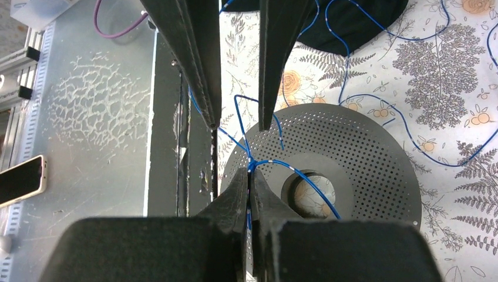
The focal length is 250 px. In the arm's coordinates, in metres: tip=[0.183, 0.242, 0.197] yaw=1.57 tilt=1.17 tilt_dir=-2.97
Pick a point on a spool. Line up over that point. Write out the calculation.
Spool: pixel (364, 153)
Where the gripper would land: (308, 194)
Offset right in the image ≈ 0.068 m
Offset up in the image ≈ 0.035 m
Image right, in the arm's axes = (cos(yaw), sin(yaw)) = (cos(1.57), sin(1.57)) = (0.001, 1.000)
Image up, in the arm's axes = (-sin(yaw), cos(yaw)) = (-1.000, 0.001)
Move = offset right * image right + offset up * image up = 0.068 * (0.001, 1.000) + 0.035 * (-1.000, 0.001) = (-0.035, 0.068) m
Goal = tip + move = (0.183, 0.242) + (-0.035, 0.068) = (0.148, 0.310) m
Length of the move = sqrt((-0.035)^2 + 0.068^2) = 0.076 m
Lined up before the move (within 0.02 m)? 0.076 >= 0.02, so no
